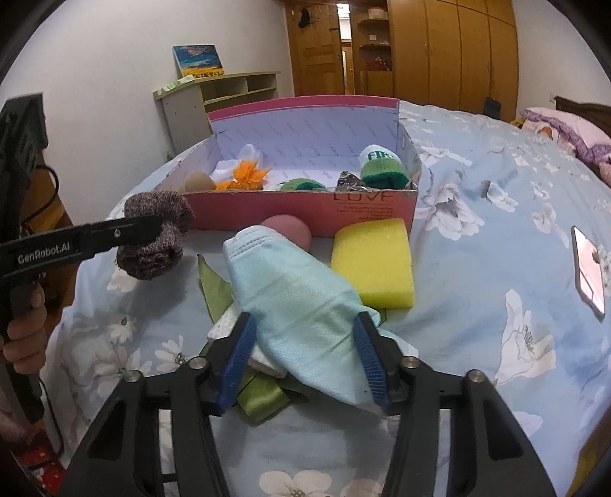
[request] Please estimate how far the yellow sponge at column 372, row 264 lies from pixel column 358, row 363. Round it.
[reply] 3 in
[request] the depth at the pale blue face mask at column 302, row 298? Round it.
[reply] 5 in
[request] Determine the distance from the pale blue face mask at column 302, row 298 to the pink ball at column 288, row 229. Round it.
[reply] 3 in
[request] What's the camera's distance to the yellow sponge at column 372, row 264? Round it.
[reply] 6 in
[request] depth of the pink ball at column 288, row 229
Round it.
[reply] 7 in
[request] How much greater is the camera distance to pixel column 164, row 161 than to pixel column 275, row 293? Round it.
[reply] 48 in
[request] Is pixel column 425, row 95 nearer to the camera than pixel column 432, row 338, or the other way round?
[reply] pixel column 432, row 338
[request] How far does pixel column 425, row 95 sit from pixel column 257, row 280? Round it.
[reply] 118 in
